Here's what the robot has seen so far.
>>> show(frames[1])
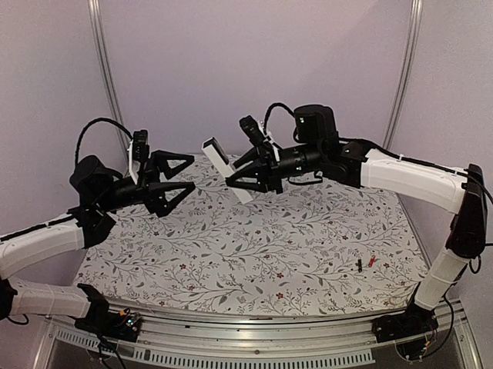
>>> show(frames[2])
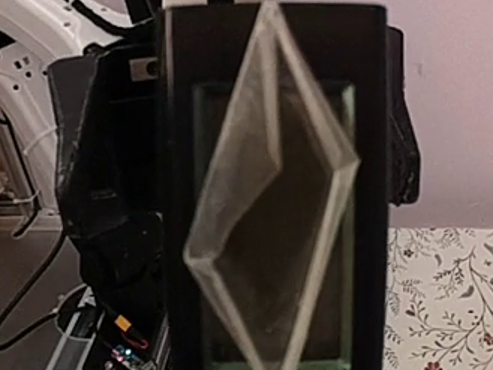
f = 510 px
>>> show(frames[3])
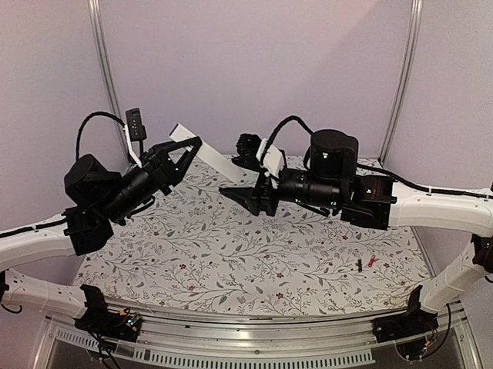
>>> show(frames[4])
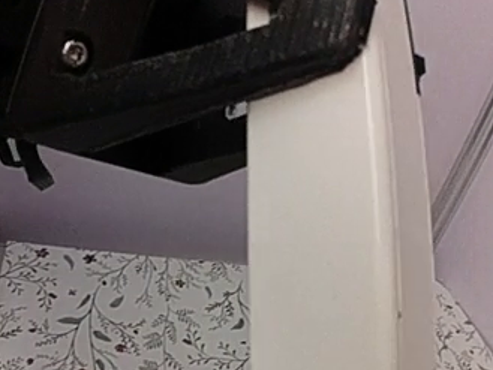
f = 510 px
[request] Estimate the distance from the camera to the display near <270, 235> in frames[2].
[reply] That's 5.8 centimetres.
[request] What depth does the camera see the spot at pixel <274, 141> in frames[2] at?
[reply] Somewhere near 5.7 centimetres.
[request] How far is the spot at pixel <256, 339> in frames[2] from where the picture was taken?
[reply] It's 5.9 centimetres away.
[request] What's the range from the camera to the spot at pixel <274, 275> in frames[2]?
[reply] Looks like 5.9 centimetres.
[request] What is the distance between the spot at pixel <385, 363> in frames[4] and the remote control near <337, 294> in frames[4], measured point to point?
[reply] I'd say 1.4 centimetres.
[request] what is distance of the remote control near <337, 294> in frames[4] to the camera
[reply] I'd say 8.1 centimetres.
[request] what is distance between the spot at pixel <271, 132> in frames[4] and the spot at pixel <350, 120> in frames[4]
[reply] Best guess: 1.5 centimetres.
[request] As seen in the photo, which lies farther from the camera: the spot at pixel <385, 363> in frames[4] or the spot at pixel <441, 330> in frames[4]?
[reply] It would be the spot at pixel <441, 330> in frames[4].
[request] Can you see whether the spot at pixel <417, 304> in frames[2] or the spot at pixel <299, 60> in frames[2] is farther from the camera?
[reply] Looks like the spot at pixel <417, 304> in frames[2].
